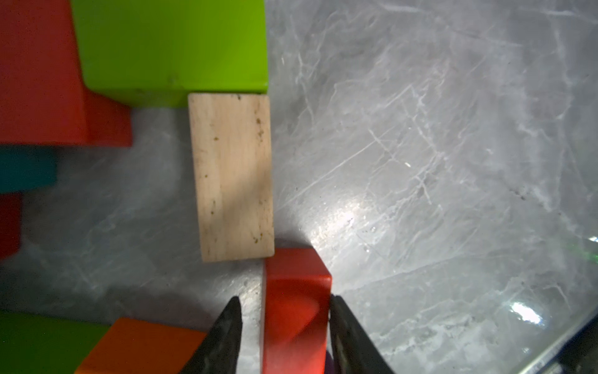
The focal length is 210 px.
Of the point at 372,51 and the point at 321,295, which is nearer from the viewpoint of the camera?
the point at 321,295

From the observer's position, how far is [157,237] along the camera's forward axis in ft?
0.349

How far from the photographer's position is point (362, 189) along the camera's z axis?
12.0 cm

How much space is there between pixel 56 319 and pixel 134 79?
0.383 feet

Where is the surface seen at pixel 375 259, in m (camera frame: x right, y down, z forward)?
(0.051, 0.041, 0.127)

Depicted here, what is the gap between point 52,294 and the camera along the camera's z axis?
102 mm

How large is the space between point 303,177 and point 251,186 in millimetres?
39

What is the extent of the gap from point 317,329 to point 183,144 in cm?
10.0

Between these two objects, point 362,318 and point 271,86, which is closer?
point 271,86

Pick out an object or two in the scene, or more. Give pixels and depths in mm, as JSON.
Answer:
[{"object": "red bar", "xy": [294, 311], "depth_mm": 86}]

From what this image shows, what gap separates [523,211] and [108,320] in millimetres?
258

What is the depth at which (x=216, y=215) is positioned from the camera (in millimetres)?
82

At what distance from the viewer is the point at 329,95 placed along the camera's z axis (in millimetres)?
110

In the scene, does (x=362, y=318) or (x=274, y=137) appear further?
(x=362, y=318)

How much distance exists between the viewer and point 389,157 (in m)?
0.120

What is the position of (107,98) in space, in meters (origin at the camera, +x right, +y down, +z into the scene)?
(-0.072, -0.033, 0.082)

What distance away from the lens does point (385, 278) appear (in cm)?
13.0

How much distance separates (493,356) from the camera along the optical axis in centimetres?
15.3
